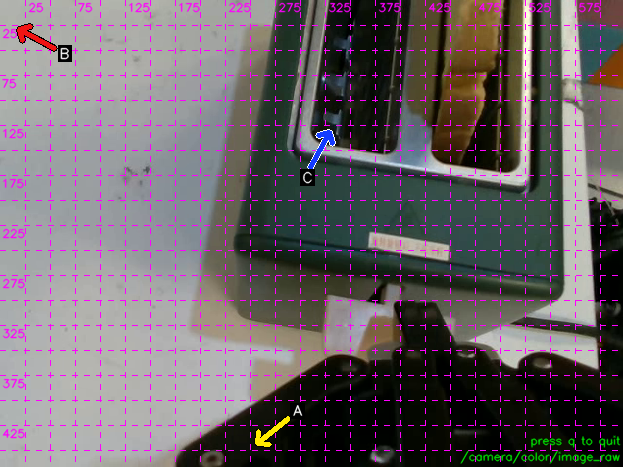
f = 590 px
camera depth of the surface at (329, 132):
318 millimetres.
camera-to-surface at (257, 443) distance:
107 millimetres.
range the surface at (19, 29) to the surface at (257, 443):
401 millimetres.
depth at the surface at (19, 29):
410 millimetres.
